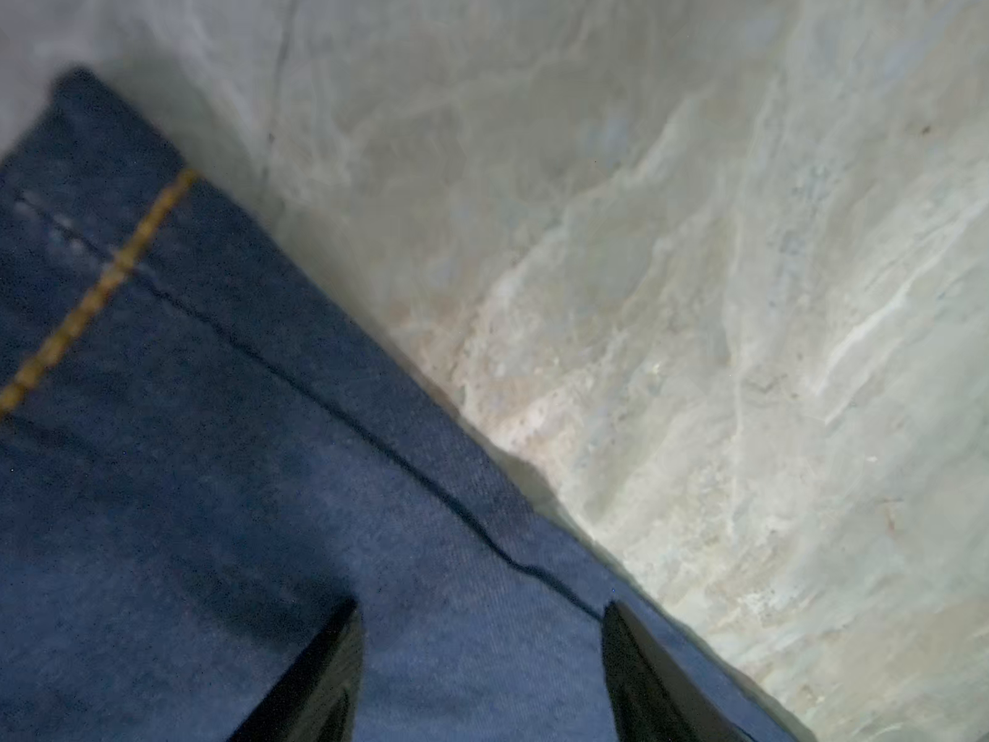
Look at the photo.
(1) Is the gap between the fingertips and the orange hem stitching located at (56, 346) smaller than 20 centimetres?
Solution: Yes
